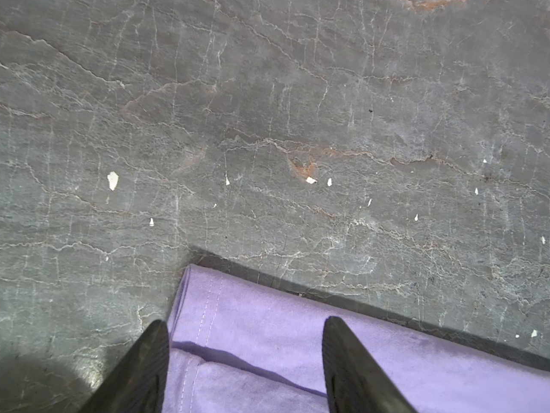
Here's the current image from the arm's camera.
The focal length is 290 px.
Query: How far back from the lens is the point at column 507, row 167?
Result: 251 mm.
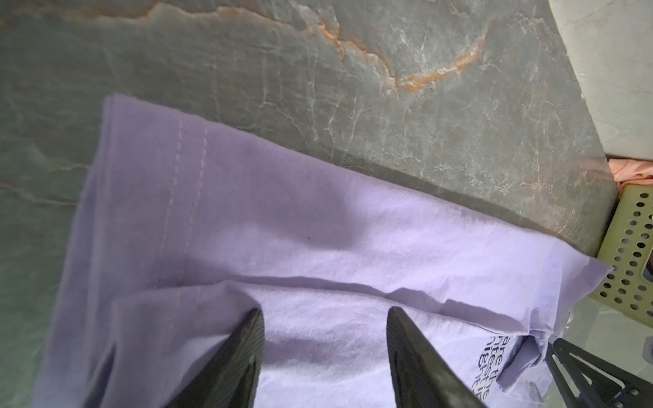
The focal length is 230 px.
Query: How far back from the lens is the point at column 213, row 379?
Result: 60 mm.
